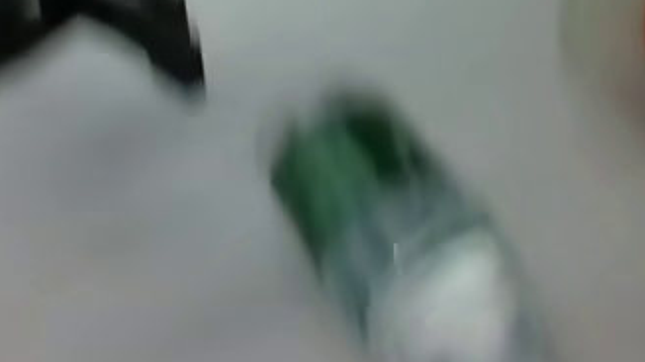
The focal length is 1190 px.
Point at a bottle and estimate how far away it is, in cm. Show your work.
Position in the image: (414, 264)
Opposite edges: (365, 345), (507, 247)
Size in pixels = sqrt((507 - 365)**2 + (345 - 247)**2) = 173 px
True size ~ 5.5 cm
Distance = focal length * true size / size in pixels = 1190 * 5.5 / 173 = 37.8 cm
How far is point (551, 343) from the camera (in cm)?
40.8
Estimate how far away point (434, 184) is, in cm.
40.9
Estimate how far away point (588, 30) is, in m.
0.474
